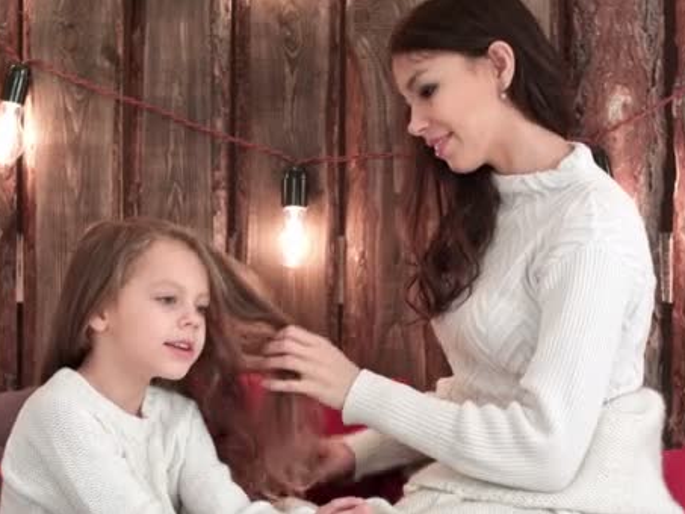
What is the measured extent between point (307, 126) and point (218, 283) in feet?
3.23

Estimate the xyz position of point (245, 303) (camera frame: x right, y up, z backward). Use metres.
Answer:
(-0.17, -0.08, -2.04)

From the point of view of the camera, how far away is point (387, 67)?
2860 mm

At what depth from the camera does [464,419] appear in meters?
1.84

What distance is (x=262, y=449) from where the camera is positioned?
212cm

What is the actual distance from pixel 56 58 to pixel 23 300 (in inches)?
23.2

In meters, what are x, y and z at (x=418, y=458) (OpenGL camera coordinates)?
(0.15, -0.39, -2.23)

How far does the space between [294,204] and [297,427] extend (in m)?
0.82

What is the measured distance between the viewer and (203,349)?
206cm

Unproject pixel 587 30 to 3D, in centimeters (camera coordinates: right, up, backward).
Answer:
(59, 54, -275)

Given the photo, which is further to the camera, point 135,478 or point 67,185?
point 67,185

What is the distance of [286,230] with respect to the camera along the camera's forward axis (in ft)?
9.23

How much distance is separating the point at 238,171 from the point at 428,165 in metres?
0.76

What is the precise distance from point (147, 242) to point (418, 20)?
617mm

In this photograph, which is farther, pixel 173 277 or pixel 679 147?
pixel 679 147

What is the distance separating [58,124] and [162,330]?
105cm

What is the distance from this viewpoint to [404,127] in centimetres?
285

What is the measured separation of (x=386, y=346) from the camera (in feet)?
9.41

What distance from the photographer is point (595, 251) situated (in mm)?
1802

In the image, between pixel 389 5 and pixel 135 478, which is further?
pixel 389 5

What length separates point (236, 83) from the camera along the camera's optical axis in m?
2.87
